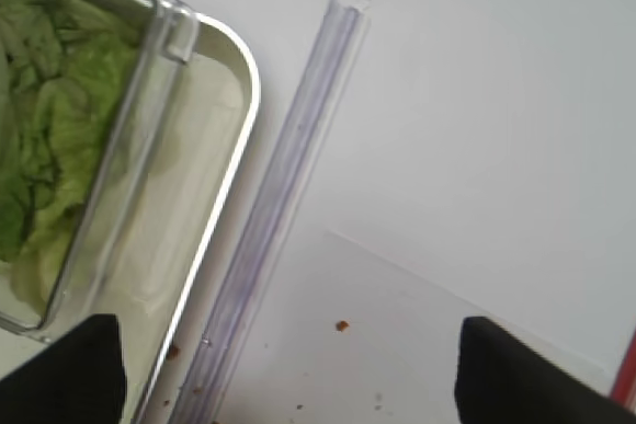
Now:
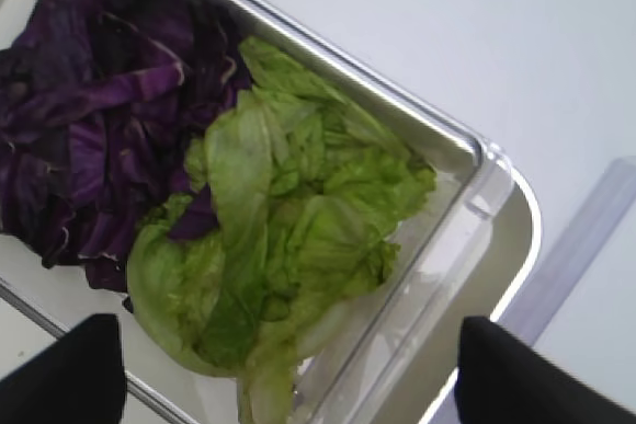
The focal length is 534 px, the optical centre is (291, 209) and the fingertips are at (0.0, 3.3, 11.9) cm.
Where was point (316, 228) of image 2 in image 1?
[56, 112]
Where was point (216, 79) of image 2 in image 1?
out of view
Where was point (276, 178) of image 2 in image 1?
[17, 78]
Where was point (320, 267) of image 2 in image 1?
[69, 148]
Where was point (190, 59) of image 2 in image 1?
out of view
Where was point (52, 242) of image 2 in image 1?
out of view
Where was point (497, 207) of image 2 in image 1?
[187, 50]
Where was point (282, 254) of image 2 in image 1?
[30, 143]
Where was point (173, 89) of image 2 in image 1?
out of view
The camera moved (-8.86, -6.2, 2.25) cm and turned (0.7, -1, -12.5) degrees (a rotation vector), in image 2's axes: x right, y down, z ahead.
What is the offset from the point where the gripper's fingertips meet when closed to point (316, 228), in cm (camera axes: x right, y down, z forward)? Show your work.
Same point in image 1: (56, 112)
Lens distortion: small
Corrected for the turn = (56, 112) rotated by (-0.7, 1, 12.5) degrees = (93, 72)
Shift in x = 93 - 316 = -223 px
Pixels from centre = 93 - 291 = -198 px
Depth = (focal length * move right - pixels from centre * move ahead) / shift = (534 * (-8.86) - (-198) * 2.25) / (-223) = (-4731.24 - (-445.5)) / (-223) = -4285.74 / (-223) = 19.2 cm
Right of the camera = (x - centre x) * depth / focal length = (316 - 291) * 19.2 / 534 = 0.9 cm
Down from the camera = (y - centre y) * depth / focal length = (228 - 209) * 19.2 / 534 = 0.7 cm
From the fingertips = (right, down, depth) - fingertips = (0.9, 0.7, 19.2) - (0.0, 3.3, 11.9) = (0.9, -2.6, 7.3) cm
Would the fingertips close on that exact spot? no
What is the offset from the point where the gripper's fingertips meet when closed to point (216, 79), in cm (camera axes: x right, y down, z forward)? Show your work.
Same point in image 1: out of view, so can't triangulate
Estimated depth ~ 21.2 cm
Right of the camera = (x - centre x) * depth / focal length = (216 - 291) * 21.2 / 534 = -3.0 cm
Down from the camera = (y - centre y) * depth / focal length = (79 - 209) * 21.2 / 534 = -5.2 cm
From the fingertips = (right, down, depth) - fingertips = (-3.0, -5.2, 21.2) - (0.0, 3.3, 11.9) = (-3.0, -8.5, 9.3) cm
Would the fingertips close on that exact spot? no
